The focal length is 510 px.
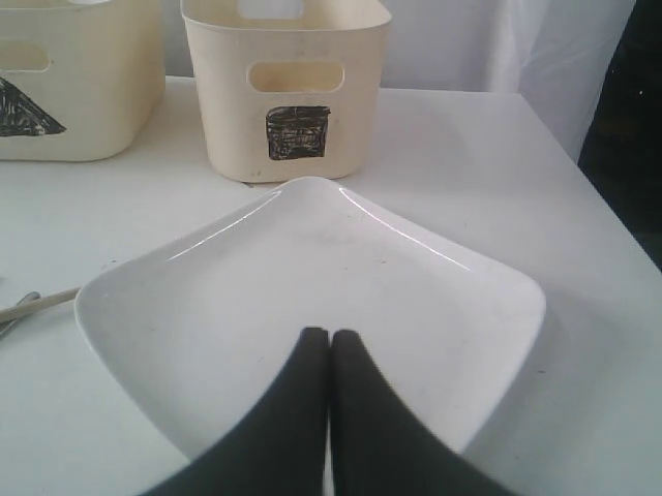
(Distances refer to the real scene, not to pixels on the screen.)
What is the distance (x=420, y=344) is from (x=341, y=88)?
0.233 metres

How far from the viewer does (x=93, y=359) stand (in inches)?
12.74

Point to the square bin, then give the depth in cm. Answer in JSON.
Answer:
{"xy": [284, 82], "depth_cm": 51.3}

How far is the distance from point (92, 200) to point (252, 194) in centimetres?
14.5

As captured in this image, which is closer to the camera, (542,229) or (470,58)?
(542,229)

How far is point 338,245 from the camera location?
424mm

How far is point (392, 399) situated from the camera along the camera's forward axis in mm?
84

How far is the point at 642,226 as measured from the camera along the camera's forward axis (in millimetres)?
1275

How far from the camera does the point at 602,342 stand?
0.355 meters

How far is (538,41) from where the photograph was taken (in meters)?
0.801

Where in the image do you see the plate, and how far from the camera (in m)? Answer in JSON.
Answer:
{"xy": [310, 279], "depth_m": 0.389}

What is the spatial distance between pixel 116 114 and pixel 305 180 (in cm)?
20.7

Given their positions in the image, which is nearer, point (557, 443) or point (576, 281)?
point (557, 443)

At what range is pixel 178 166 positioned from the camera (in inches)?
20.85

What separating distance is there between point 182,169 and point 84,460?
0.314m

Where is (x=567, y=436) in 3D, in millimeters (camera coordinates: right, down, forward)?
(136, 120, 294)

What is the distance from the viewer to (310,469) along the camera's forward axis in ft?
0.211

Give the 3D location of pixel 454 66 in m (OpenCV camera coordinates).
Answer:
(0.196, -0.252, 0.807)

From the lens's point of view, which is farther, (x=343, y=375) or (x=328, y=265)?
(x=328, y=265)
